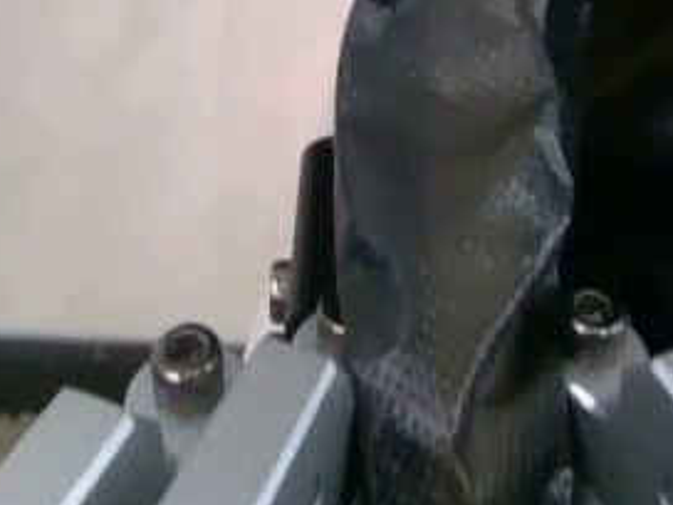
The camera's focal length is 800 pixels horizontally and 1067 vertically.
I want to know how far the point at (95, 332) is from the camera. I need it in cm. Round it. Format: JSON
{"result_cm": 51}

I want to know how far the point at (218, 35) is from the camera. I need it in cm. Round it. Format: JSON
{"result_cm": 40}

I want to know how far the point at (92, 65) is from the camera. I need it in cm. Round it. Format: JSON
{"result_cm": 39}

I want to know how far the point at (214, 45) is from the camera. I need it in cm. Round it. Format: JSON
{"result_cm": 40}

I want to know how far the point at (122, 216) is from the camera. I need it in cm. Round it. Format: JSON
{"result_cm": 46}

I want to know how far the point at (152, 157) is from the camera. I need it in cm. Round it. Format: JSON
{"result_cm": 44}

Tell me how far into the scene the point at (280, 412) sits, measured from the camera. I need it in cm. Round it. Format: JSON
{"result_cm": 9}

Please give distance of the point at (95, 332) from the point at (92, 65). I need it in cm. Round it. Format: JSON
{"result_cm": 17}

